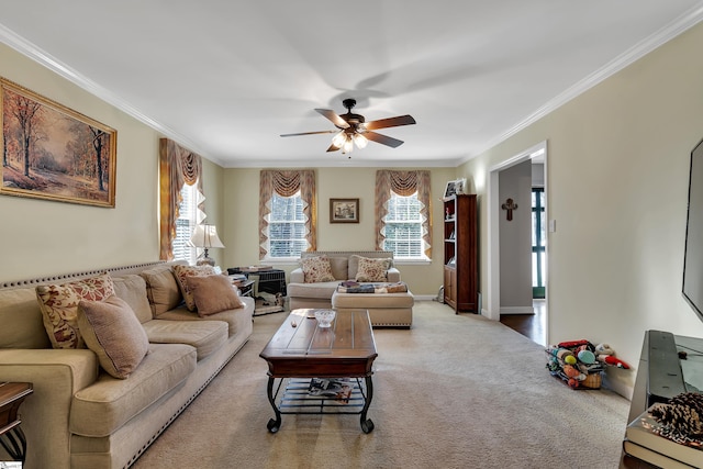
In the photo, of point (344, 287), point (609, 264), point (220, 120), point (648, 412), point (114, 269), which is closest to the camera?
point (648, 412)

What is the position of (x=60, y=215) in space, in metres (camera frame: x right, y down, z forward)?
(-2.32, -0.15, 2.70)

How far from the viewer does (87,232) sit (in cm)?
296

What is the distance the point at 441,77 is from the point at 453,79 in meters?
0.12

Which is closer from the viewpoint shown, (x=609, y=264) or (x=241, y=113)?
(x=609, y=264)

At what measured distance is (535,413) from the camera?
241cm

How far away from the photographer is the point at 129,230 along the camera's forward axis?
3.54 metres

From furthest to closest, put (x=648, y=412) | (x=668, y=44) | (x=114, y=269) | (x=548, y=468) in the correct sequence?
1. (x=114, y=269)
2. (x=668, y=44)
3. (x=548, y=468)
4. (x=648, y=412)

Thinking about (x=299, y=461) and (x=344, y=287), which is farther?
(x=344, y=287)

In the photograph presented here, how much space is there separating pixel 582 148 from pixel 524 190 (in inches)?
96.9

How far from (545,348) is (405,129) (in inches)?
119

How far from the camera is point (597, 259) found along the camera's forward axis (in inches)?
113

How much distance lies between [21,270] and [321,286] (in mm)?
3401

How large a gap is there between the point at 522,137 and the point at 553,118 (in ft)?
2.11

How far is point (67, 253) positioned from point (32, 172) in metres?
0.68

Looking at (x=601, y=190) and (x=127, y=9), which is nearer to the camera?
(x=127, y=9)

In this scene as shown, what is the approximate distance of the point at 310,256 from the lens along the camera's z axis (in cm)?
603

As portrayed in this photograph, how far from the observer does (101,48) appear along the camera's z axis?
240 centimetres

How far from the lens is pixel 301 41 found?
2.30 meters

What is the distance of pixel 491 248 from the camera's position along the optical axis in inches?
198

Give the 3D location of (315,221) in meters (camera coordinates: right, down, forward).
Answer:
(-0.66, -0.24, 6.27)

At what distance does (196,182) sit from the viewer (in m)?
5.09

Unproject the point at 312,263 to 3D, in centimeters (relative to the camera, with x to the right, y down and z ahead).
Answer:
(-65, 47, 561)
